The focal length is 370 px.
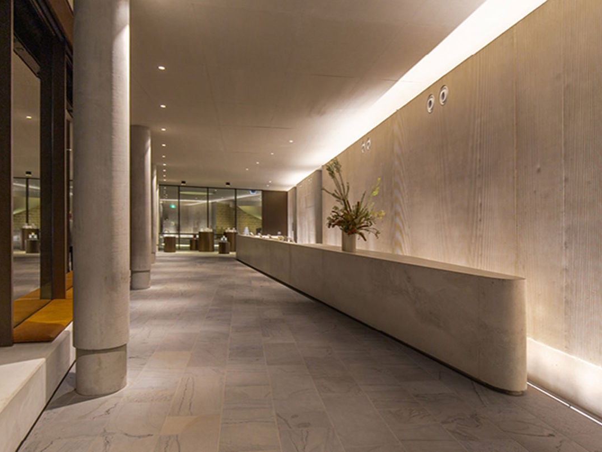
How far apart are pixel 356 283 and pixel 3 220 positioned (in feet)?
12.8

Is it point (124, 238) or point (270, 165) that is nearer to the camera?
point (124, 238)

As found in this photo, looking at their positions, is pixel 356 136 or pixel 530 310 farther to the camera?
pixel 356 136

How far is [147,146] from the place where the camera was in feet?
26.9

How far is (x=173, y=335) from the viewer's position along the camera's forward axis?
4254 millimetres

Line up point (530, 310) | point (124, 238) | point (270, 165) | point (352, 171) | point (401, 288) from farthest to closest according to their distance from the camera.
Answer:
point (270, 165) → point (352, 171) → point (401, 288) → point (530, 310) → point (124, 238)

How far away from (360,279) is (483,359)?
2.06 meters

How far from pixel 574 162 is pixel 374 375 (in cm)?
241

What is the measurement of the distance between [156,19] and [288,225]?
18792 millimetres

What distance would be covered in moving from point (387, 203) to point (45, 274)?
18.3 feet

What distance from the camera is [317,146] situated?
10.2m

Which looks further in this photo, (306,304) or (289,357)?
(306,304)

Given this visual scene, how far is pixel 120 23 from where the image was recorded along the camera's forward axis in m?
2.80

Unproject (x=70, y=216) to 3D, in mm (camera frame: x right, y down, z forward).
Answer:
(-3871, -166, 6029)

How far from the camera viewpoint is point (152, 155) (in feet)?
38.0

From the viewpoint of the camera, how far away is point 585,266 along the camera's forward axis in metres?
2.92

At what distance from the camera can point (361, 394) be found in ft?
9.19

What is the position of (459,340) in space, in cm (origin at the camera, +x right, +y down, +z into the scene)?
(141, 102, 330)

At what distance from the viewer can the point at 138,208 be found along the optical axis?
25.9 ft

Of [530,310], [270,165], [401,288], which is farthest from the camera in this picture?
[270,165]

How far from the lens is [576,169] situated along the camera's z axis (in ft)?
9.87

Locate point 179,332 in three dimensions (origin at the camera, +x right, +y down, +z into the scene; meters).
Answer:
(-1.46, 1.29, 4.37)

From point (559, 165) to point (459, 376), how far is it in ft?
6.58
